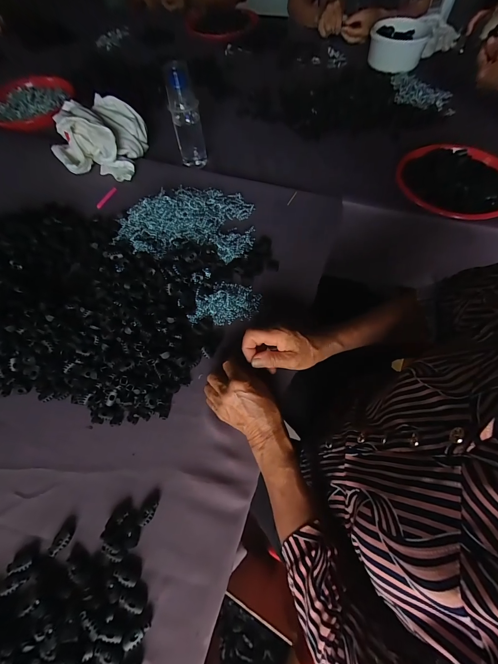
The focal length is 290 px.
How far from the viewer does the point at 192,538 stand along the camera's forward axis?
0.34m

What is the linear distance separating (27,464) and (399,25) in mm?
1375

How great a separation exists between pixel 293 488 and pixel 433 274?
2.158 ft

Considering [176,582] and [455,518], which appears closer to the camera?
[455,518]

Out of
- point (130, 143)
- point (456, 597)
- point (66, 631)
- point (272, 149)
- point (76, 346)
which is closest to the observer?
point (456, 597)

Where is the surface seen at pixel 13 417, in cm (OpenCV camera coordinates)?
(-33.3, 12.1, 40.7)

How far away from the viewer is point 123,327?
0.43 metres

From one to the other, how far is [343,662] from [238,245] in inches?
20.90

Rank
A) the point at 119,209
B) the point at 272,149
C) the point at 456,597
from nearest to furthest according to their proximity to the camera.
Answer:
the point at 456,597, the point at 119,209, the point at 272,149

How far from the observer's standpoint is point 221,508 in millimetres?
352

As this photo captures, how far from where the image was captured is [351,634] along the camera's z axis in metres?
0.23

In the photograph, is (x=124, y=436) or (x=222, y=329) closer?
(x=124, y=436)

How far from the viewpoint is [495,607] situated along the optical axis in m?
0.14

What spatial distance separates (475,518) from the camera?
164mm

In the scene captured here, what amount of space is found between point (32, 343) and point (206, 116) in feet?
2.17

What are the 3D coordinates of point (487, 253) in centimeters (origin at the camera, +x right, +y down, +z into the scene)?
(52.5, -17.2, 63.3)

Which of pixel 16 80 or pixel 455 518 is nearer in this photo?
pixel 455 518

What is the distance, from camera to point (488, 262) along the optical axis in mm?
657

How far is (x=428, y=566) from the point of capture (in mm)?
172

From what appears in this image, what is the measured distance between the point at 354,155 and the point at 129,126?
1.805ft

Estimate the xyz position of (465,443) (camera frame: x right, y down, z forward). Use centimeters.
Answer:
(14.1, 7.2, 18.8)

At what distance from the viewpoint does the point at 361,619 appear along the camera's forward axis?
24.1 cm

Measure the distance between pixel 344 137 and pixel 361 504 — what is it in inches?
32.73
